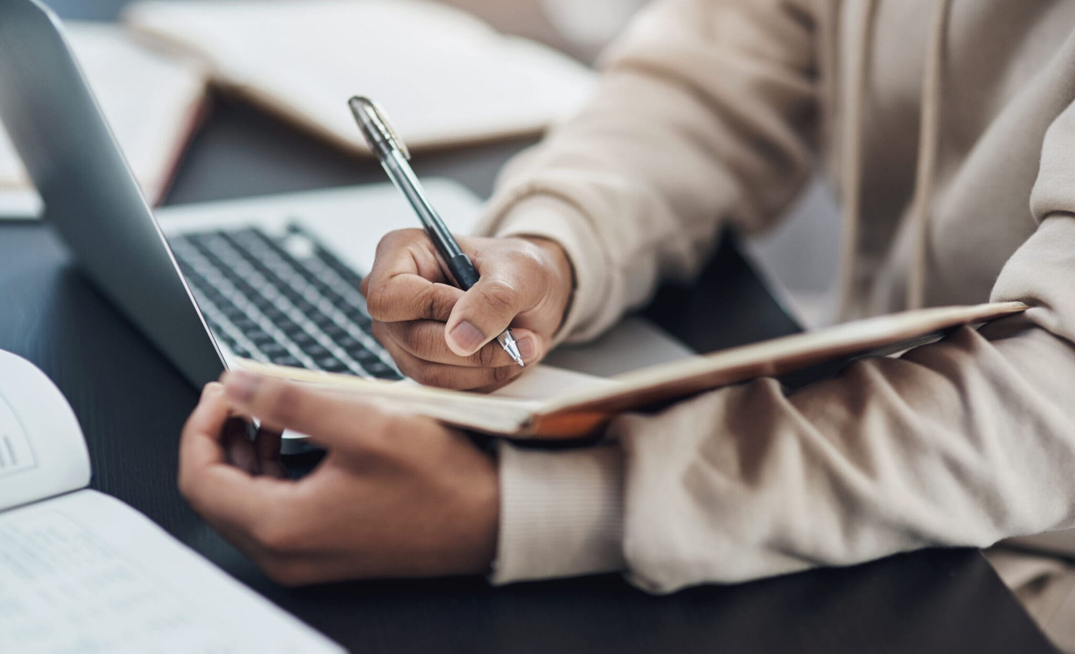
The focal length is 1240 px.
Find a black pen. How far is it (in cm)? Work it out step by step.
Pixel: (418, 199)
Edge pixels: (356, 96), (522, 365)
Span in the image = sqrt((522 - 356)^2 + (365 - 96)^2) = 316 px
Physical span: about 12.6 cm
Distance = focal length * physical span / span in the image = 1240 * 12.6 / 316 = 49.4 cm
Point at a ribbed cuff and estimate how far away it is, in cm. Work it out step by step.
Pixel: (572, 244)
Edge pixels: (530, 196), (598, 312)
Span in the image = sqrt((598 - 530)^2 + (312 - 196)^2) = 134 px
Physical span: about 5.9 cm
Distance = focal length * physical span / span in the image = 1240 * 5.9 / 134 = 54.6 cm
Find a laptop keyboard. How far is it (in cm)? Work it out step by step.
Pixel: (282, 299)
Edge pixels: (170, 236), (402, 377)
Span in the image = sqrt((402 - 170)^2 + (377 - 236)^2) = 271 px
Physical span: about 12.3 cm
Distance = focal length * physical span / span in the image = 1240 * 12.3 / 271 = 56.3 cm
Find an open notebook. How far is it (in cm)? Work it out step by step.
Pixel: (655, 383)
Edge pixels: (246, 367), (1025, 308)
Span in the image = sqrt((1025 - 246)^2 + (367 - 308)^2) = 781 px
Physical span: about 24.4 cm
Distance = focal length * physical span / span in the image = 1240 * 24.4 / 781 = 38.7 cm
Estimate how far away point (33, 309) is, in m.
0.56
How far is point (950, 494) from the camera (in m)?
0.41
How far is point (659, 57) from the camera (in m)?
0.70
